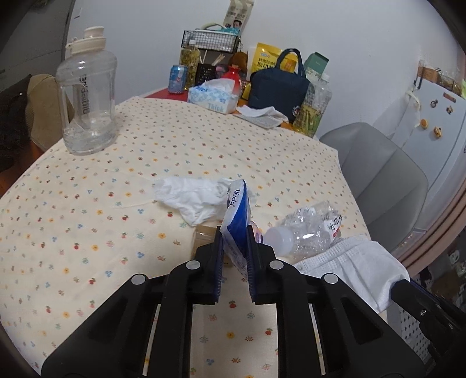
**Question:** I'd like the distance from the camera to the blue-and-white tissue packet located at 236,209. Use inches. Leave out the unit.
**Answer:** 4.4

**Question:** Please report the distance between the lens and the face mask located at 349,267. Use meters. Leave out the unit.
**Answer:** 0.121

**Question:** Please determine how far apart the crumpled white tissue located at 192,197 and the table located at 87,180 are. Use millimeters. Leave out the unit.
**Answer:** 172

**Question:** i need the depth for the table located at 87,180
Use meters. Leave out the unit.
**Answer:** 0.202

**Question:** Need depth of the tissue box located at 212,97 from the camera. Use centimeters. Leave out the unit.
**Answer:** 47.4

